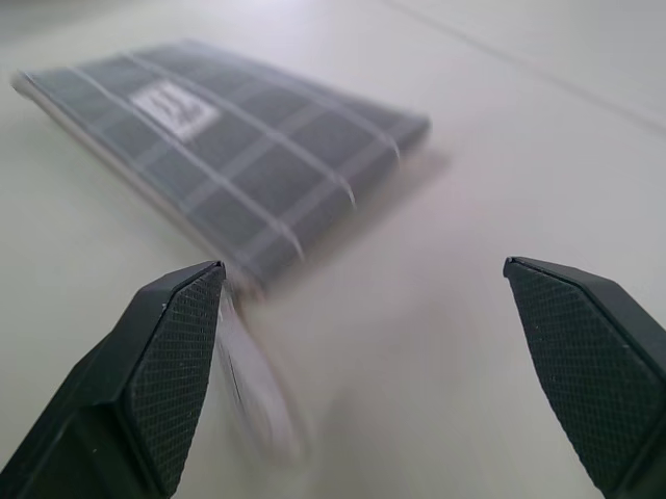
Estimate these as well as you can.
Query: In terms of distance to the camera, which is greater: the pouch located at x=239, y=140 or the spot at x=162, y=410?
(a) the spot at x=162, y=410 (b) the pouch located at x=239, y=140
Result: (b)
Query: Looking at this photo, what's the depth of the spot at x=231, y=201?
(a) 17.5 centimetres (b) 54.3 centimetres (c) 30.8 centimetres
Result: (a)
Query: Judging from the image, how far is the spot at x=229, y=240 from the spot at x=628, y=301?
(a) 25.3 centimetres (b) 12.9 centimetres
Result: (b)
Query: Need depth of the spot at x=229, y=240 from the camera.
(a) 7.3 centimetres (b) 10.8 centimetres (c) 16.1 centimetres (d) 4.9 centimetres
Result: (c)
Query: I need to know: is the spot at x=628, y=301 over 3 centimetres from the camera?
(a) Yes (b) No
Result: (a)
